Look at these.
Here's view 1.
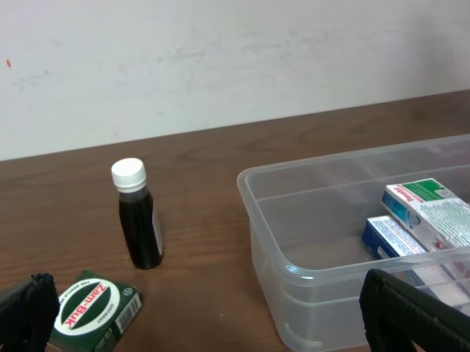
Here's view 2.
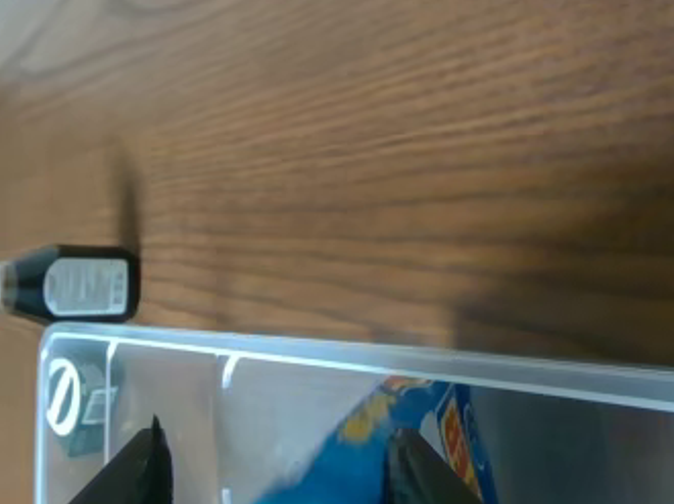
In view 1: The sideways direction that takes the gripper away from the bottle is right.
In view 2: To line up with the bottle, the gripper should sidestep left.
